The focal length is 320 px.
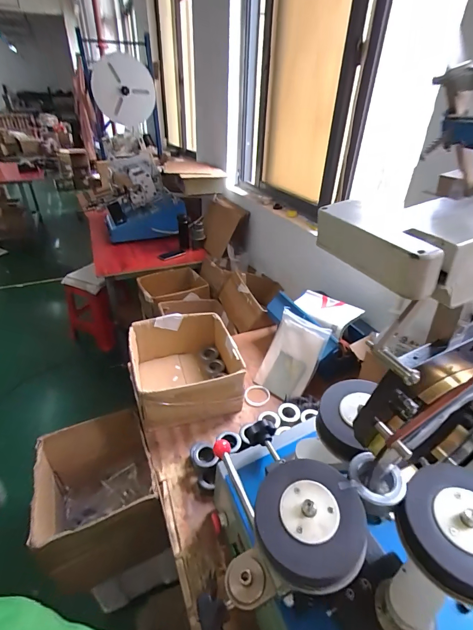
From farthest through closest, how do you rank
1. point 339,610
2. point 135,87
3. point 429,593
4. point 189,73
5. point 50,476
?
point 189,73, point 135,87, point 50,476, point 339,610, point 429,593

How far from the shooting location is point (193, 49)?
6.217ft

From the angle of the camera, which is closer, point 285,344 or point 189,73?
point 285,344

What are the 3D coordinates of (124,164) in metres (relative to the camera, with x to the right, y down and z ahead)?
(-0.637, -0.857, 1.814)

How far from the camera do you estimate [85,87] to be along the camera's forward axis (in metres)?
2.264

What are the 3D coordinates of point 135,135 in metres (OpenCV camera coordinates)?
(-0.549, -0.981, 1.741)

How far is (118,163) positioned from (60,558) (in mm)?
1790

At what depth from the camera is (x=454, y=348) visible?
0.378m

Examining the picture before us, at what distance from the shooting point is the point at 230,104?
189.7 cm

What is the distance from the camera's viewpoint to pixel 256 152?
1.894m

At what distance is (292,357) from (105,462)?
745 mm

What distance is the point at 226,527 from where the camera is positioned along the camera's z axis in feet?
2.193

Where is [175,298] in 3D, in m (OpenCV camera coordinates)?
(-0.282, -0.078, 1.473)

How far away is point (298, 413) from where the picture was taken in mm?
977

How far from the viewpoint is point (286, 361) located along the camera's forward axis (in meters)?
1.092

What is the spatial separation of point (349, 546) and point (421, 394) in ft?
0.645

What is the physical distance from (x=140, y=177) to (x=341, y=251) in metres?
1.872

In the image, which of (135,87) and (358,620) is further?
(135,87)

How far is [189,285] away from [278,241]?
50.5 cm

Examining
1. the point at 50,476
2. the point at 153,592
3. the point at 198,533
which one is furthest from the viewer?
the point at 153,592

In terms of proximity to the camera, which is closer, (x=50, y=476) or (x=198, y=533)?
(x=198, y=533)

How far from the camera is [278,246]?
154.8cm

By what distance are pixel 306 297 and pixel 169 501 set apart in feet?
2.760
